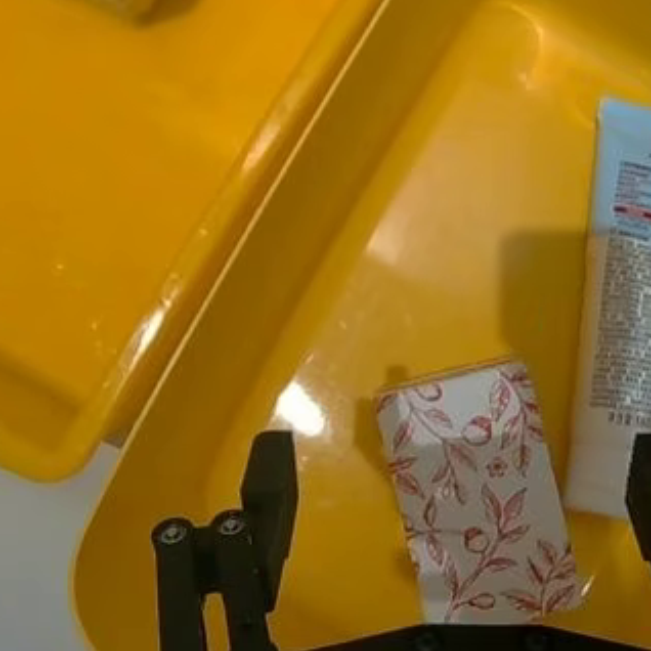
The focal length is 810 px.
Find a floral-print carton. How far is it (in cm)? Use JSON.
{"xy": [475, 496], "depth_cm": 31.9}
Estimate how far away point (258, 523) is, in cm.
15.2
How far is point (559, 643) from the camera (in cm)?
12.2
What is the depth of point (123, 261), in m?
0.345
